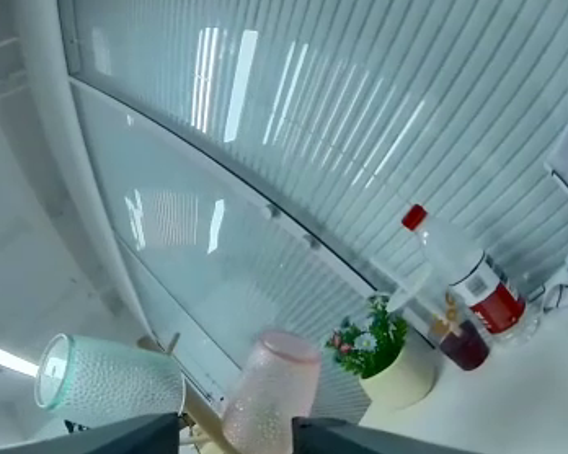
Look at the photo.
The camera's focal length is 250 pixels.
The point at (x=85, y=95) has a depth from the camera of 0.87 metres.
The point at (x=85, y=436) is at a depth of 0.04 metres.
In this image, the depth of the point at (x=71, y=170) is roughly 1.55 metres.
The point at (x=323, y=389) lies at a distance from the point at (x=85, y=436) of about 0.95 metres.
Looking at the point at (x=323, y=389) and the point at (x=129, y=384), the camera sits closer to the point at (x=129, y=384).
